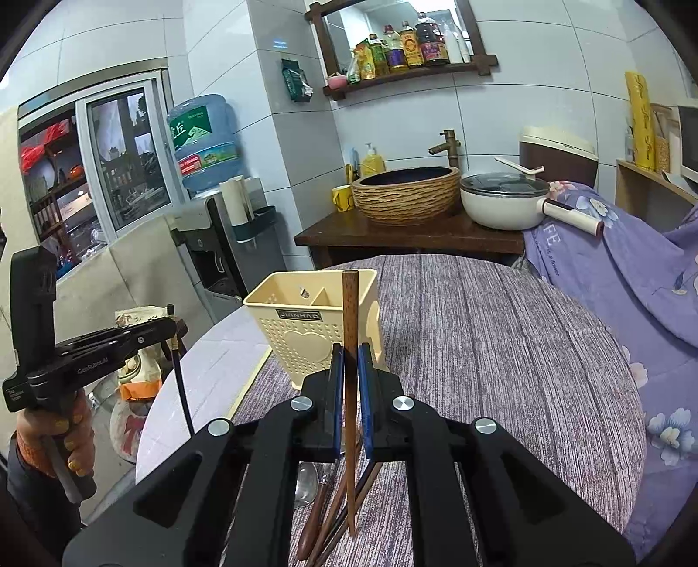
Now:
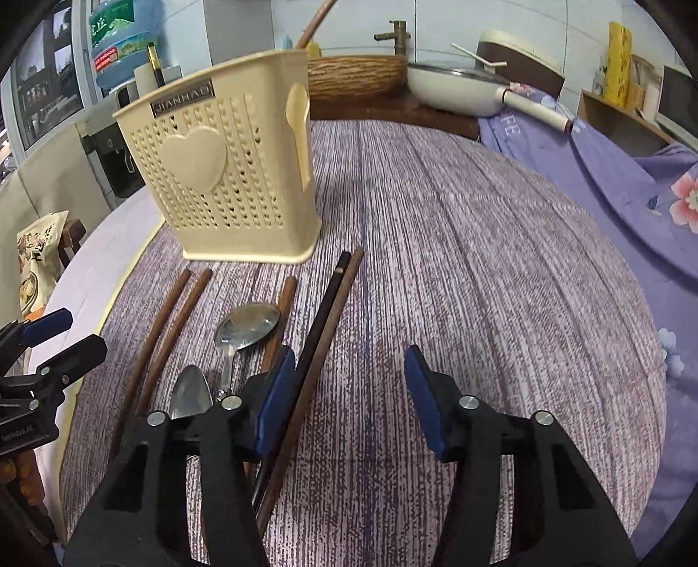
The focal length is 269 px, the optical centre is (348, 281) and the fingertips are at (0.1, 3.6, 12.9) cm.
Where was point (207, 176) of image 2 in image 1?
[317, 355]
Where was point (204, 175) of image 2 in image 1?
[315, 354]
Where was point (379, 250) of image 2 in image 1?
[424, 395]
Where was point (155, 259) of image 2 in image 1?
[269, 383]
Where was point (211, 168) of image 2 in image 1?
[320, 353]
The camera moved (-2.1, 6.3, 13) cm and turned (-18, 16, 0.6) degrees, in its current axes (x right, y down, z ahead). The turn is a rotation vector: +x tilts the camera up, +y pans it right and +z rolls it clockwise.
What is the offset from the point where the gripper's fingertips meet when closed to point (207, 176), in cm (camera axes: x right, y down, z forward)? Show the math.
In image 1: (317, 355)
Lens distortion: too large to triangulate
Depth ≈ 15.4 cm
Right of the camera ≈ -9.5 cm
Down from the camera ≈ -7.1 cm
From the fingertips = (right, down, depth) − fingertips = (-9.5, -7.1, 15.4) − (0.1, 3.6, 12.9) = (-9.6, -10.7, 2.5) cm
Between the fingers? no
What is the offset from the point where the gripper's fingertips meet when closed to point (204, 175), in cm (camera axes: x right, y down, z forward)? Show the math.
In image 1: (315, 354)
Lens distortion: too large to triangulate
Depth ≈ 15.3 cm
Right of the camera ≈ -9.8 cm
Down from the camera ≈ -7.2 cm
From the fingertips = (right, down, depth) − fingertips = (-9.8, -7.2, 15.3) − (0.1, 3.6, 12.9) = (-9.9, -10.8, 2.4) cm
Between the fingers? no
